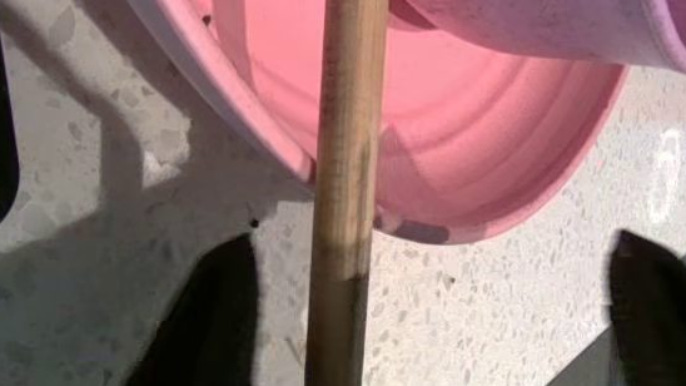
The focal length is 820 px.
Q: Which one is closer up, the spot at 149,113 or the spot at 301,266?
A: spot at 149,113
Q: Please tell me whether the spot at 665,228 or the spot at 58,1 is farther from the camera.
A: spot at 665,228
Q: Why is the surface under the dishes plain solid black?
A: It isn't; it's pale and speckled.
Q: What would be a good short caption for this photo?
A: Wooden stick in front of pink dishware
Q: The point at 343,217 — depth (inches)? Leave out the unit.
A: 4.2
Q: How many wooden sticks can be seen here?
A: There is one wooden stick.
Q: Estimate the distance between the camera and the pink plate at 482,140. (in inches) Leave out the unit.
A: 7.2
